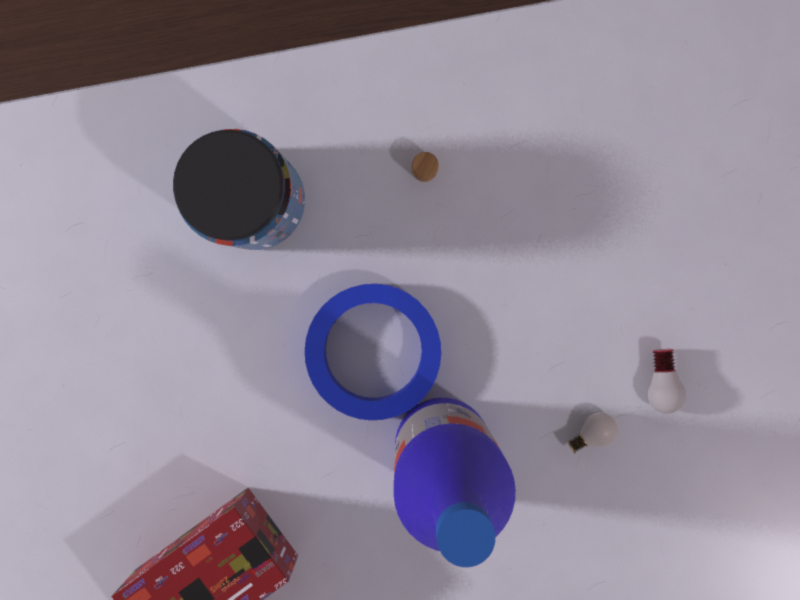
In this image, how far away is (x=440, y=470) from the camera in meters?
0.615

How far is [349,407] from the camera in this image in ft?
2.666

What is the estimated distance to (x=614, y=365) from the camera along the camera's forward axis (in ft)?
2.743

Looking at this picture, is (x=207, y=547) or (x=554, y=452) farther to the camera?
(x=554, y=452)

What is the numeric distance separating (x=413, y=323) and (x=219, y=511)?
208 millimetres

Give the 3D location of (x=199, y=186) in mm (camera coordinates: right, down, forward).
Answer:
(-134, -76, 699)

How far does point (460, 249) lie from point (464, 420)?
0.174 m

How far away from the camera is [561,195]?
83.3cm

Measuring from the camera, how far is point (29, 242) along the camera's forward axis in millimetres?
834

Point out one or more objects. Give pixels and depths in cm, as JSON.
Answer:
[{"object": "bulb", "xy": [595, 432], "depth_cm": 81.2}, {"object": "jar", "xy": [238, 190], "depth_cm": 69.9}]

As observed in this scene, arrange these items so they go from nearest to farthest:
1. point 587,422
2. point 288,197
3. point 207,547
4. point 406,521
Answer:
point 406,521 < point 288,197 < point 207,547 < point 587,422

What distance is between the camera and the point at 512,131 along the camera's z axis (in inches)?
32.76

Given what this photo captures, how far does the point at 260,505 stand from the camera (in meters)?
0.834

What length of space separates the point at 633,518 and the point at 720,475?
0.254ft

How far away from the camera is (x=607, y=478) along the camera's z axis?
838 millimetres

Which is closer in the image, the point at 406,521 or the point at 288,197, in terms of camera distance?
the point at 406,521

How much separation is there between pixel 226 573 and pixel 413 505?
210 mm

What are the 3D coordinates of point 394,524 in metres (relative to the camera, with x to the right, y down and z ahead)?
(-0.004, 0.179, 0.839)
